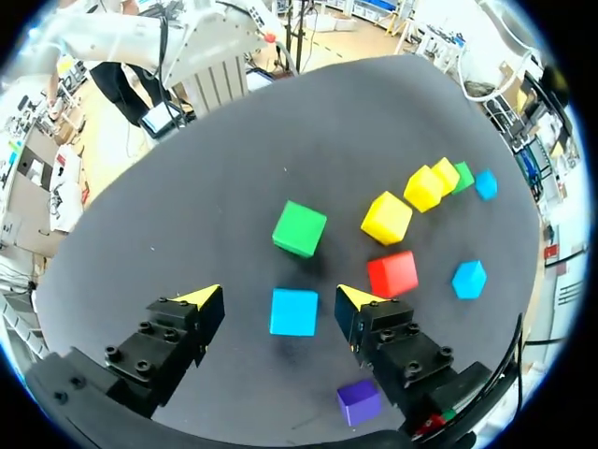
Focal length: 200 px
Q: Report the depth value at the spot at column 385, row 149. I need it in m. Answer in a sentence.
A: The camera is 0.197m from the spot at column 385, row 149.
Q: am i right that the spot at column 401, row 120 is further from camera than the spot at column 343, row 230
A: yes
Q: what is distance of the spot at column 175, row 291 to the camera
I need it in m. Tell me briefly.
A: Around 0.144m.
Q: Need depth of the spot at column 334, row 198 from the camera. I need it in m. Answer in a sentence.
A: The spot at column 334, row 198 sits about 0.175m away.
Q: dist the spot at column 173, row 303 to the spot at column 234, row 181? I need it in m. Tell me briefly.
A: ~0.125m
